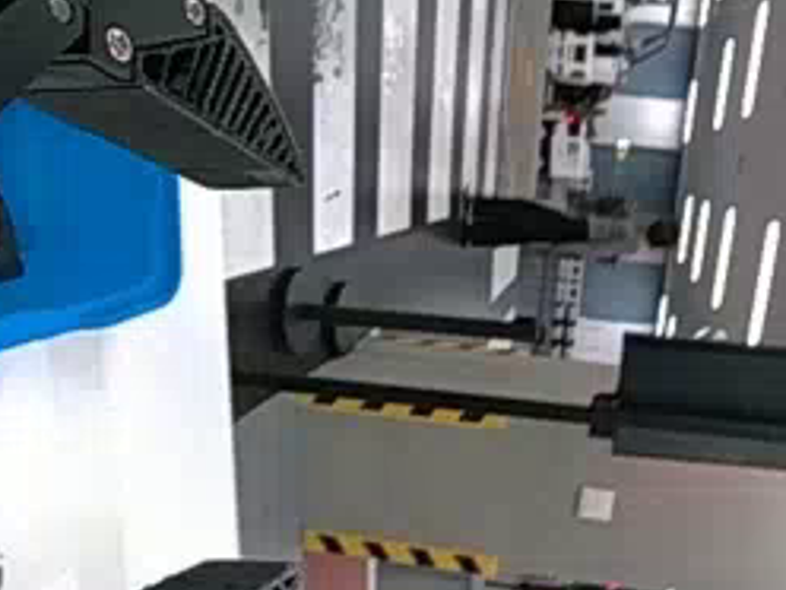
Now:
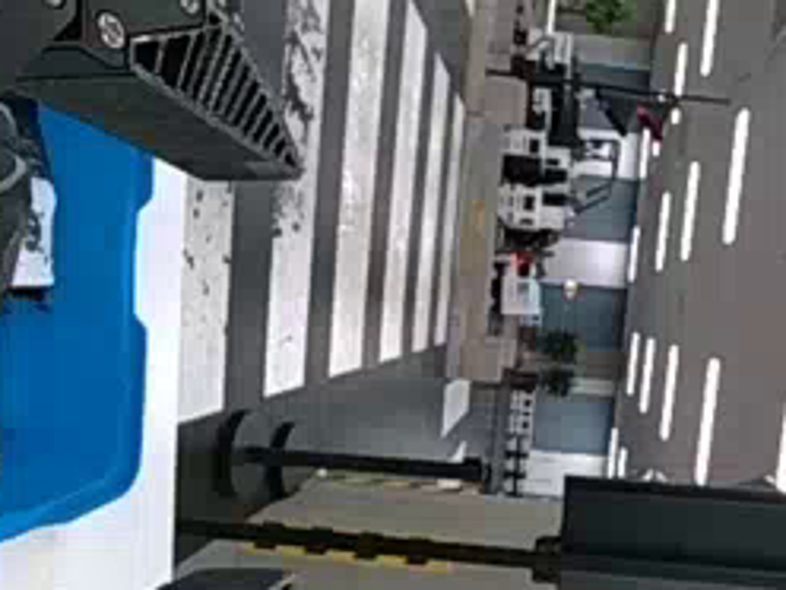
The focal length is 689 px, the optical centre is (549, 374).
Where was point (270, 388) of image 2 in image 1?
[320, 245]
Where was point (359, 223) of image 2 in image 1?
[403, 70]
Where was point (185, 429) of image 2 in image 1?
[235, 285]
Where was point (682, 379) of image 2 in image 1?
[739, 243]
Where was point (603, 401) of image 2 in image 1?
[653, 268]
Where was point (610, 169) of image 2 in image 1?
[667, 15]
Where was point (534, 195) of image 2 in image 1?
[585, 44]
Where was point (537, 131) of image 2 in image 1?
out of view
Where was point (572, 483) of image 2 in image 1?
[630, 341]
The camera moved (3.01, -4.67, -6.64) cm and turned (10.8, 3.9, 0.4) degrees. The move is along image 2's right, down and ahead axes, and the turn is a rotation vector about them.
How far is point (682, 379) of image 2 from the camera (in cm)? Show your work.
Match in image 1: (739, 243)
Lens distortion: small
Without the rotation = (739, 243) rotated by (-10.8, -3.9, -0.4) degrees = (686, 374)
Parallax in y = 374 - 379 = -5 px, too small to triangulate
Depth by eye ≈ 799.3 cm
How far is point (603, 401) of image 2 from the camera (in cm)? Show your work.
Match in image 1: (653, 268)
Lens distortion: small
Without the rotation = (653, 268) rotated by (-10.8, -3.9, -0.4) degrees = (604, 399)
Parallax in y = 399 - 401 = -2 px, too small to triangulate
Depth by eye ≈ 1225.8 cm
